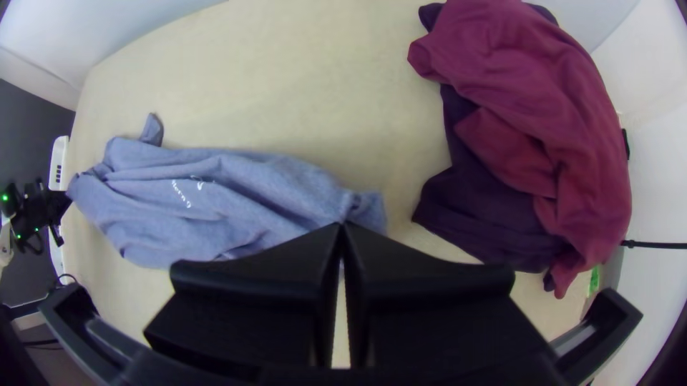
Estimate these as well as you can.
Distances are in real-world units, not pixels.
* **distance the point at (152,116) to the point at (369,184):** 340 mm
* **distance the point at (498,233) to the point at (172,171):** 348 mm
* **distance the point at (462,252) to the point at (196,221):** 280 mm
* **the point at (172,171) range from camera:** 244 mm
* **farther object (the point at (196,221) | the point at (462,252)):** The point at (196,221)
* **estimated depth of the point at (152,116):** 290 mm
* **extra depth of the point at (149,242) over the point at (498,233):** 60 mm
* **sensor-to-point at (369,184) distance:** 225 mm
